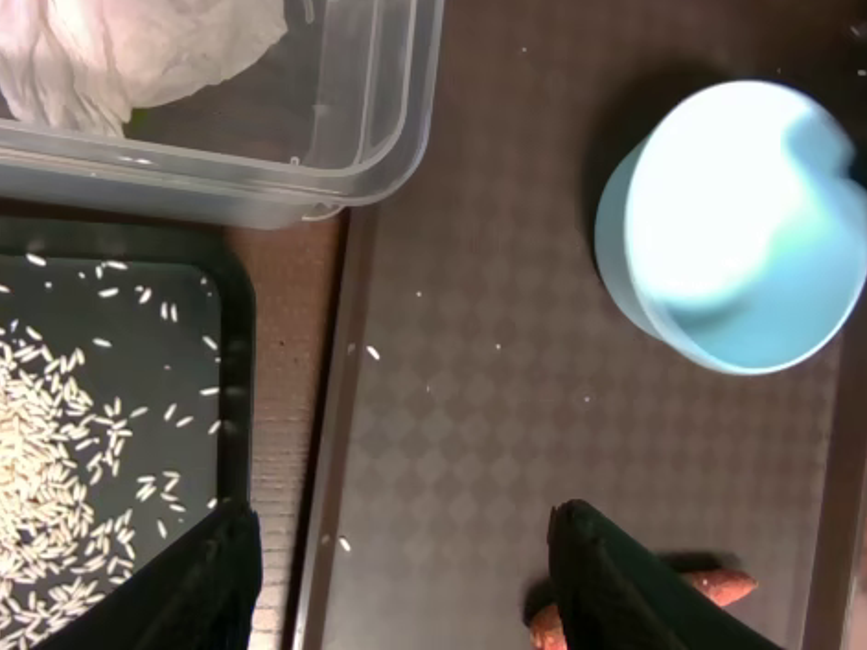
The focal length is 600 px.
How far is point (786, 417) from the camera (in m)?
0.32
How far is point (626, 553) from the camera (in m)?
0.07
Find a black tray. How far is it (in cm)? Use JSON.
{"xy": [236, 356], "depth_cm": 23.0}
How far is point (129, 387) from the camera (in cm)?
22.1
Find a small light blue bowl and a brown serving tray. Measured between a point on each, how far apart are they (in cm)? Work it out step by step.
Small light blue bowl: at (737, 227), depth ≈ 27.8 cm
Brown serving tray: at (547, 393), depth ≈ 27.4 cm
Gap across the image ≈ 11.9 cm
Depth gap = 27.8 - 27.4 = 0.4 cm
Distance = sqrt(gap across the image^2 + depth gap^2) = sqrt(11.9^2 + 0.4^2) = 11.9 cm
